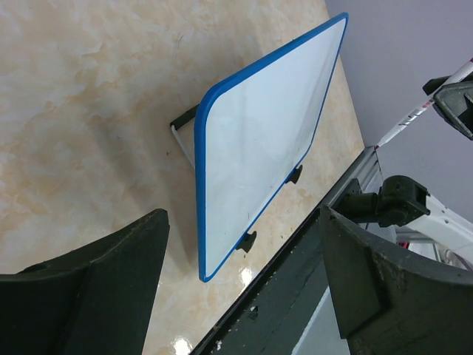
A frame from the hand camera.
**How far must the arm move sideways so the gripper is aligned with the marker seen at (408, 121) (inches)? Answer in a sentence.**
With respect to the gripper tips, the lateral displacement of the marker seen at (408, 121) is 7.5 inches right.

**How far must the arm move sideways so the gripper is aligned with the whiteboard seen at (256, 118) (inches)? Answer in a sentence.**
With respect to the gripper tips, the lateral displacement of the whiteboard seen at (256, 118) is 0.4 inches right.

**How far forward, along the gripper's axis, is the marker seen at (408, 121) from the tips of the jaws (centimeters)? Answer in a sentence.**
For the fingertips to be even with the marker seen at (408, 121), the arm must advance 18.3 centimeters.

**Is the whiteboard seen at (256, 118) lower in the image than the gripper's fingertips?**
No.

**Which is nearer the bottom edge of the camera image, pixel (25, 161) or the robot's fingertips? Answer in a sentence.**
The robot's fingertips are nearer the bottom of the camera image than pixel (25, 161).

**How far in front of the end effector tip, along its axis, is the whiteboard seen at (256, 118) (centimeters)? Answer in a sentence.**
The fingertips would come level with the whiteboard seen at (256, 118) after a forward move of 10.5 centimeters.

